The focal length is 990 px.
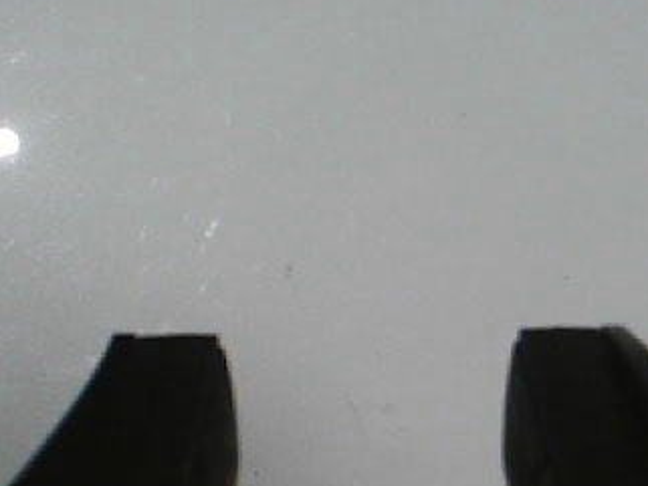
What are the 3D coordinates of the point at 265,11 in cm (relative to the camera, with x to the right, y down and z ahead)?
(-2.6, -10.2, 43.2)

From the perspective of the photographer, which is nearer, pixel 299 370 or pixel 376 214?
pixel 299 370

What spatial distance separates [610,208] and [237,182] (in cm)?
15.3

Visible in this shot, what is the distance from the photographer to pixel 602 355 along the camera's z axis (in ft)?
0.360

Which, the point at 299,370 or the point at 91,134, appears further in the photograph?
the point at 91,134

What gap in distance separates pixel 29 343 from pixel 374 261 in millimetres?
128

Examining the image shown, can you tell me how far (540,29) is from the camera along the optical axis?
0.446 m

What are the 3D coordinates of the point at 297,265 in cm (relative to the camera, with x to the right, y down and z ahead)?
(-1.0, 0.8, 37.9)

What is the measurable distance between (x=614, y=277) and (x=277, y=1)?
18.6cm

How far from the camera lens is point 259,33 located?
1.396 ft

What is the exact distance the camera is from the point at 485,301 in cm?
38.2

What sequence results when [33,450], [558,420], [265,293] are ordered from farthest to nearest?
[265,293] → [33,450] → [558,420]

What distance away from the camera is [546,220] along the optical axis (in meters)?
0.401

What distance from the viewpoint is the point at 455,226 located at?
1.294ft

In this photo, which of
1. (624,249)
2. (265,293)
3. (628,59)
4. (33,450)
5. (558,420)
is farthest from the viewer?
(628,59)

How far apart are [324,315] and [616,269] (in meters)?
0.119

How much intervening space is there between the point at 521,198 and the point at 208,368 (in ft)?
1.027

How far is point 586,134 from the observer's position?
42.2 centimetres

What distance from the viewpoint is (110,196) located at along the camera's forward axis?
38.2 centimetres

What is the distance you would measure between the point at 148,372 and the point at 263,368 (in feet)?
0.842

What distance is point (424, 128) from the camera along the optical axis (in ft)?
1.358

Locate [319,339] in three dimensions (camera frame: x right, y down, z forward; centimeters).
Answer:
(-0.1, 3.5, 36.7)

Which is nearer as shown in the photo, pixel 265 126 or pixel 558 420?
pixel 558 420
